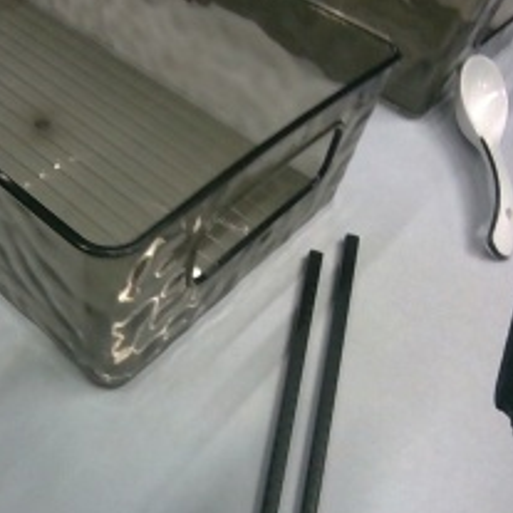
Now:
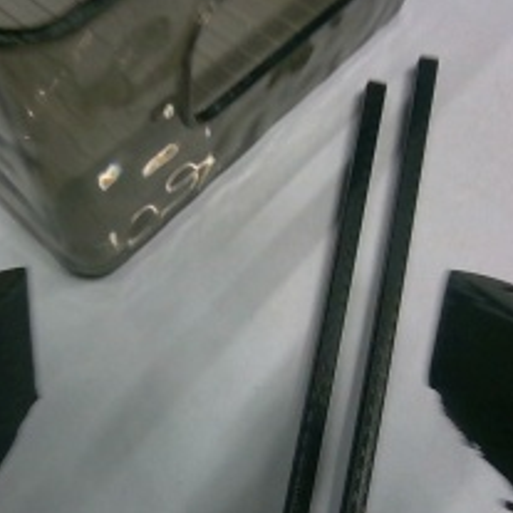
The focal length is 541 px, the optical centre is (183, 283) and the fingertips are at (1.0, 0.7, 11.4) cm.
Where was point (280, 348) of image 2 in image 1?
[248, 444]
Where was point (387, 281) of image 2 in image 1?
[323, 397]
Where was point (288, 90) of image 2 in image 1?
[255, 255]
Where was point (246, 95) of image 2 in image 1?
[227, 263]
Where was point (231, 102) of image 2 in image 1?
[217, 269]
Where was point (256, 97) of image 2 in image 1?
[233, 263]
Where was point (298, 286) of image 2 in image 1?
[260, 399]
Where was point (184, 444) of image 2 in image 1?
out of view
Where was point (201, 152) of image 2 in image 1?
[195, 301]
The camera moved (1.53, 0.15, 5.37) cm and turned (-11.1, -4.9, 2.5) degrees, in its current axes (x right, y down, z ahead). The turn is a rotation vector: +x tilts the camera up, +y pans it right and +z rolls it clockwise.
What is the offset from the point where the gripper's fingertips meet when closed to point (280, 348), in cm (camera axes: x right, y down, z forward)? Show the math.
Match in image 1: (248, 444)
Lens distortion: small
Corrected for the turn = (248, 444) rotated by (11.1, 4.9, -2.5) degrees = (297, 332)
Shift in x = 297 - 280 = 17 px
Pixels from centre = 297 - 183 = 114 px
Depth = (focal length * move right - pixels from centre * move ahead) / shift = (541 * 1.53 - 114 * 5.37) / 17 = (827.73 - 612.18) / 17 = 215.55 / 17 = 12.7 cm
Right of the camera = (x - centre x) * depth / focal length = (280 - 183) * 12.7 / 541 = 2.3 cm
Down from the camera = (y - centre y) * depth / focal length = (348 - 283) * 12.7 / 541 = 1.5 cm
From the fingertips = (right, down, depth) - fingertips = (2.3, 1.5, 12.7) - (1.0, 0.7, 11.4) = (1.3, 0.8, 1.3) cm
Is that point where the fingertips would close? maybe
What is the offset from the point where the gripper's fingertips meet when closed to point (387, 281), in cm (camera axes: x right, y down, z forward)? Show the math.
Match in image 1: (323, 397)
Lens distortion: small, but there's too little parallax to triangulate reliably
Estimated depth ≈ 14.0 cm
Right of the camera = (x - centre x) * depth / focal length = (387 - 183) * 14.0 / 541 = 5.3 cm
Down from the camera = (y - centre y) * depth / focal length = (281 - 283) * 14.0 / 541 = -0.1 cm
From the fingertips = (right, down, depth) - fingertips = (5.3, -0.1, 14.0) - (1.0, 0.7, 11.4) = (4.3, -0.8, 2.6) cm
Is that point where the fingertips would close? no
